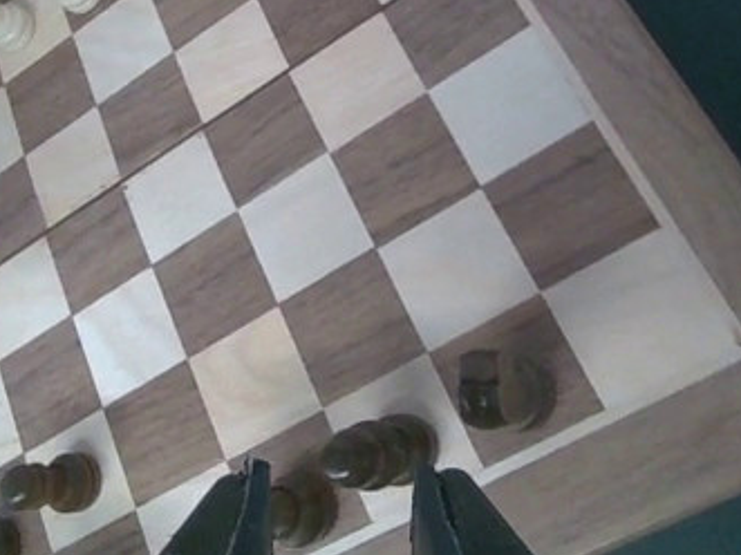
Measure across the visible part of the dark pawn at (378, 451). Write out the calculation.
Actual size ≈ 1.4 cm
Edges: (373, 421), (384, 487)
Size in pixels = √((384 - 373)² + (487 - 421)²) = 67 px
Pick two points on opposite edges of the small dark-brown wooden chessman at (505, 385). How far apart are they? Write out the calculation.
Actual size ≈ 1.5 cm
Edges: (505, 352), (505, 426)
Size in pixels = 426 - 352 = 74 px
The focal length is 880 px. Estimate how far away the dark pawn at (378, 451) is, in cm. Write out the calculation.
Depth = focal length × actual size / size in pixels = 880 × 1.4 / 67 = 18.4 cm
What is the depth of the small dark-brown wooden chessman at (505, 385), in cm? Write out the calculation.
Depth = focal length × actual size / size in pixels = 880 × 1.5 / 74 = 17.8 cm
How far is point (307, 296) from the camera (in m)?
0.23
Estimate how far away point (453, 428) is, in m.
0.20
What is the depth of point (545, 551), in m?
0.19
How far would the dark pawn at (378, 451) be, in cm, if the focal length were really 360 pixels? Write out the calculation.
Depth = focal length × actual size / size in pixels = 360 × 1.4 / 67 = 7.5 cm
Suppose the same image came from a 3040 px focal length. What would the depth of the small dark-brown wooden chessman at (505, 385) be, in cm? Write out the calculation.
Depth = focal length × actual size / size in pixels = 3040 × 1.5 / 74 = 61.6 cm
